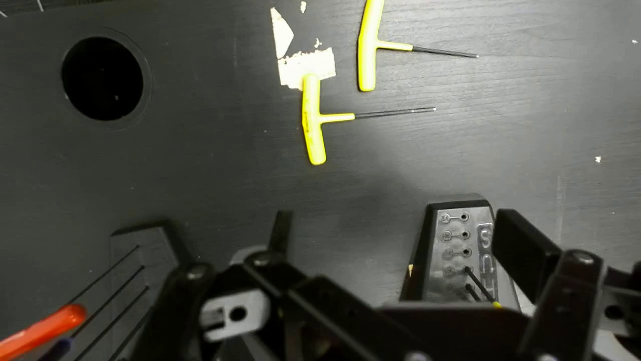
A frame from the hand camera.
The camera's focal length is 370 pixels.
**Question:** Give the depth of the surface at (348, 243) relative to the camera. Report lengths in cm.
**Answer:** 35.8 cm

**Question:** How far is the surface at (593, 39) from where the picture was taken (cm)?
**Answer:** 32.2 cm

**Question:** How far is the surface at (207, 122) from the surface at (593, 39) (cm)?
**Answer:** 35.0 cm

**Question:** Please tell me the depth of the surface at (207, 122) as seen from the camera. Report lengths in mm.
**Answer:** 334 mm

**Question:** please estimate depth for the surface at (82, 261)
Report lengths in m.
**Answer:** 0.356 m

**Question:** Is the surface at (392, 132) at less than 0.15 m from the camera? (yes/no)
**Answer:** no

